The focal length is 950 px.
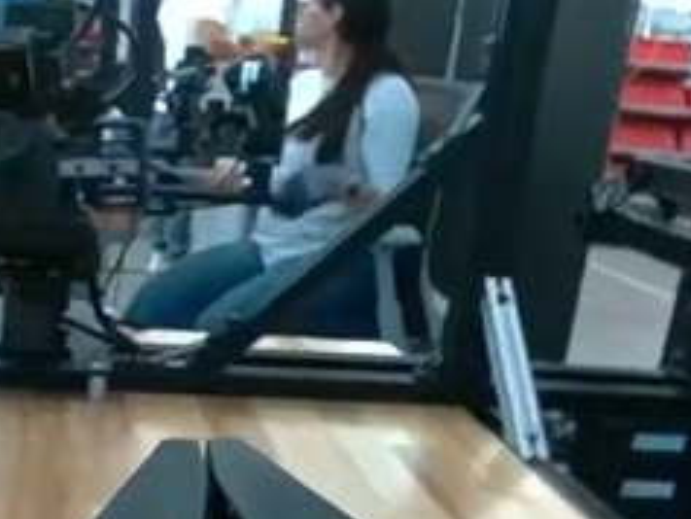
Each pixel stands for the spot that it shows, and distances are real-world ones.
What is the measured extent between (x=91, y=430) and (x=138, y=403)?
0.073 m

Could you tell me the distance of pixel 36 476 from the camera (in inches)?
22.36

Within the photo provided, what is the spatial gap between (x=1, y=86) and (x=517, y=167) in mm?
424

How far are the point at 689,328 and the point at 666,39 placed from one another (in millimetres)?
4413

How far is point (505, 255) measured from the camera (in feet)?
2.694

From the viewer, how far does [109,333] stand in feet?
2.528

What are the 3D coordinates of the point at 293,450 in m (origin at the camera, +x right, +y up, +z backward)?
(-0.039, -0.137, -0.683)

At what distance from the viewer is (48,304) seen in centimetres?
72.3

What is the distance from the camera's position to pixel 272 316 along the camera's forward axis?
0.773 m

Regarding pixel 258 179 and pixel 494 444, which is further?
pixel 258 179

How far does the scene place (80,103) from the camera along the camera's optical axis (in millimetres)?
586

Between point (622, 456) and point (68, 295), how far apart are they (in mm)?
500

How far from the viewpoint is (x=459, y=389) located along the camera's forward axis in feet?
2.729

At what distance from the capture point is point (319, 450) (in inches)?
27.19

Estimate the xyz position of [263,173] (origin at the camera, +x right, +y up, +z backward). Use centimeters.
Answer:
(-17.8, 18.1, -203.1)

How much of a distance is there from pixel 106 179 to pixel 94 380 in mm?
212

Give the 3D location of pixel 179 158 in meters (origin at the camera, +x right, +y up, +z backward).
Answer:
(-0.362, 0.219, -2.046)

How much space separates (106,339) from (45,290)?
0.074 meters

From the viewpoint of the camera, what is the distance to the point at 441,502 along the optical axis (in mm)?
638
